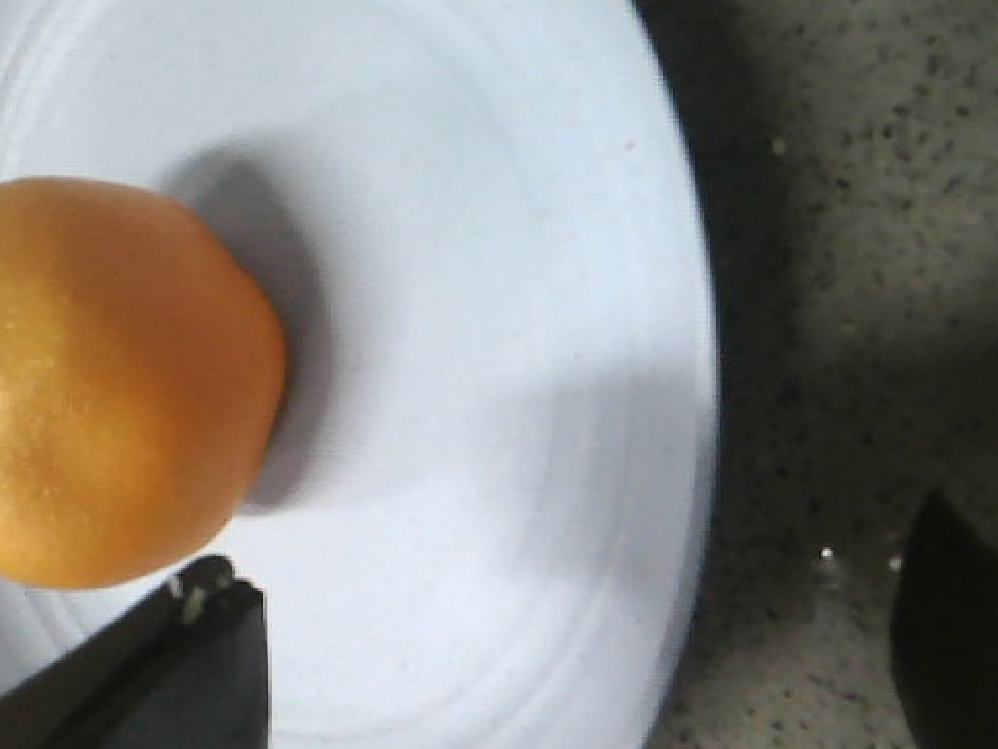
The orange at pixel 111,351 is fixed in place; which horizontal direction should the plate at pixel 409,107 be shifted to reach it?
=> left
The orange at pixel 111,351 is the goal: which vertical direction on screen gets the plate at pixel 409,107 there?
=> down
